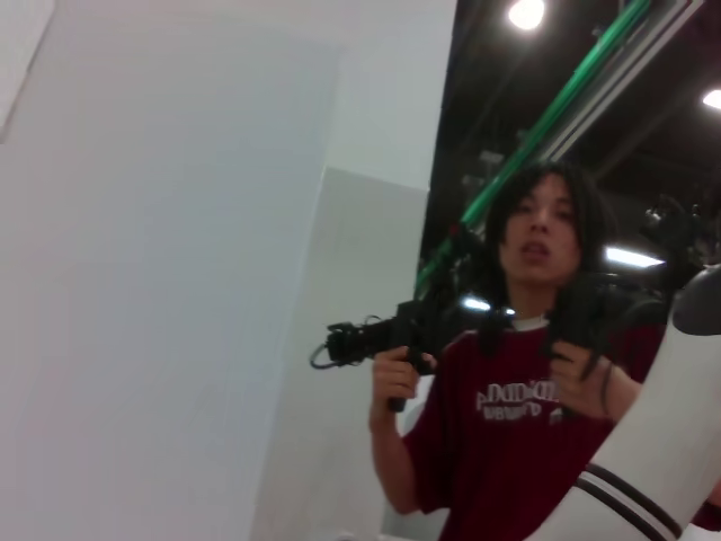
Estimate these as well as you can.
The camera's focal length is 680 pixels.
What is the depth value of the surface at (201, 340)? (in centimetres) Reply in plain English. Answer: Approximately 81.5 cm.
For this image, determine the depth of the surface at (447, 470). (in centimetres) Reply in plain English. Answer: About 118.2 cm.
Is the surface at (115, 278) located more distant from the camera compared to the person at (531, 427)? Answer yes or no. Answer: no
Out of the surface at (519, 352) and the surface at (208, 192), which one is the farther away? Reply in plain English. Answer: It's the surface at (519, 352).
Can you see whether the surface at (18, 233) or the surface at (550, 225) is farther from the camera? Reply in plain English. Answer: Looks like the surface at (550, 225).
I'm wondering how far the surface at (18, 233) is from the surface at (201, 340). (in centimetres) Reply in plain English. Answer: Roughly 24.0 cm in a straight line.
